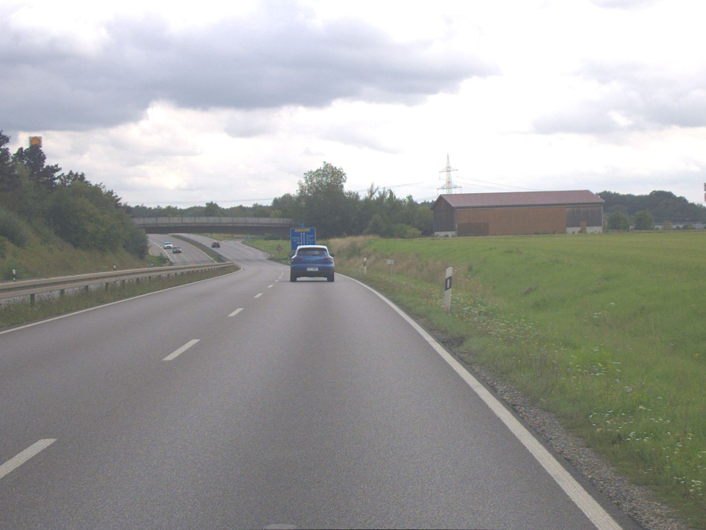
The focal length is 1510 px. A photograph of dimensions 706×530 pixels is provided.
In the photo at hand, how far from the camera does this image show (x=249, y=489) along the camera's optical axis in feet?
30.7

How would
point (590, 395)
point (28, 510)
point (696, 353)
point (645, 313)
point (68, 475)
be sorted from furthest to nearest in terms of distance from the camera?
1. point (645, 313)
2. point (696, 353)
3. point (590, 395)
4. point (68, 475)
5. point (28, 510)

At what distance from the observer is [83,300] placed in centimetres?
3629

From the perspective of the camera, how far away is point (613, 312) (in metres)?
28.5

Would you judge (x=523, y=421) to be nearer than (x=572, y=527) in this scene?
No

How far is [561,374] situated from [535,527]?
854 centimetres

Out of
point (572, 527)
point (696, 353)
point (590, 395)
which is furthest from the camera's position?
point (696, 353)

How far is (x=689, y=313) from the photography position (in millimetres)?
25689

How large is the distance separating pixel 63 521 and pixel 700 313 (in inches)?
718

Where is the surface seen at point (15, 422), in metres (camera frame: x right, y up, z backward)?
(-2.84, -1.31, -12.74)

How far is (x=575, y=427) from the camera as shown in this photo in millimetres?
12454

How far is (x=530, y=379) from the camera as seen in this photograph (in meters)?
16.4

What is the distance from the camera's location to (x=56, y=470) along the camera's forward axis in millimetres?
10095

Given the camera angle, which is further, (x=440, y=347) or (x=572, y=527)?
(x=440, y=347)

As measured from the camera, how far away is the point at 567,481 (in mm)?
9496

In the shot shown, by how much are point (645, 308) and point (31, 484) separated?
20.4 m

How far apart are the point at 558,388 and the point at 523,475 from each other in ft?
15.8

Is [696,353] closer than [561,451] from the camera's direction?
No

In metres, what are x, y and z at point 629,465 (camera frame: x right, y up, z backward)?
(1.91, -1.37, -10.45)

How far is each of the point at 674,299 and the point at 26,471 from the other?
20489 millimetres

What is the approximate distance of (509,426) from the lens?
12331 millimetres

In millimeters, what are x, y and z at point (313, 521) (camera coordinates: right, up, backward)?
(-214, -1383, -8210)

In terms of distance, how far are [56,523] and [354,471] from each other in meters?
2.43
